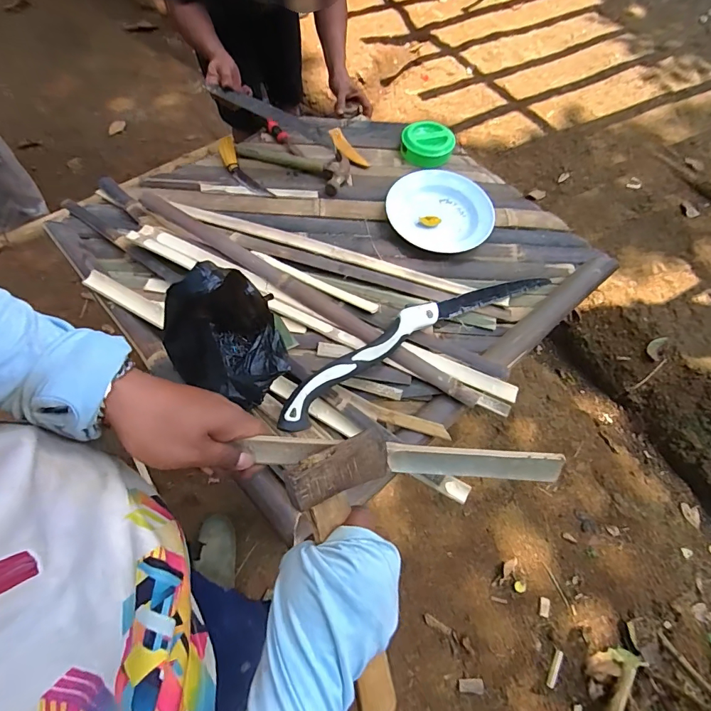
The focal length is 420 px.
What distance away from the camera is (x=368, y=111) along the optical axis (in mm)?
1122

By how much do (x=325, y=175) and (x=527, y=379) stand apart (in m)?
1.016

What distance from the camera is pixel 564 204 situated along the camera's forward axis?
6.269ft

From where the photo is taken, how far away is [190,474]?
4.081 feet

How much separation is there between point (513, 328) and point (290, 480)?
0.606 m

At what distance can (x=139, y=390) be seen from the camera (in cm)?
32.3

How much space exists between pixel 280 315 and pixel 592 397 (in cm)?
153.0

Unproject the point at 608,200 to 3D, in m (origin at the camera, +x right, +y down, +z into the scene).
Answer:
(1.193, -0.728, 1.984)

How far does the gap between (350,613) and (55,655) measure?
178 mm

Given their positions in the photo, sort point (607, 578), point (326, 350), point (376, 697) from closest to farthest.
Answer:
point (376, 697) → point (326, 350) → point (607, 578)

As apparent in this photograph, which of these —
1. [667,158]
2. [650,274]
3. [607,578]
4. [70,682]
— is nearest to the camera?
[70,682]

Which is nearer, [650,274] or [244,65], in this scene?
[244,65]

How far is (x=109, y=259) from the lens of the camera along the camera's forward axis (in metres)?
0.815

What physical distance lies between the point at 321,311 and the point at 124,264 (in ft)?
1.327

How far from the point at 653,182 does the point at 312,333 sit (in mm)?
2188

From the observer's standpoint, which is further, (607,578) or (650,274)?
(650,274)

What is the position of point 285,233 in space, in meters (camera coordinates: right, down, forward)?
(-0.142, -0.248, 0.858)

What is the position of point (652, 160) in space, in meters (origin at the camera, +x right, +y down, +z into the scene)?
(1.496, -0.984, 2.126)

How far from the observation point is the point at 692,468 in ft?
5.311

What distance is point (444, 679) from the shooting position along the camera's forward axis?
1.092 m

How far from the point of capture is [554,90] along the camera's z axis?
227.3 cm

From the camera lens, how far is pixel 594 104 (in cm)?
226.6
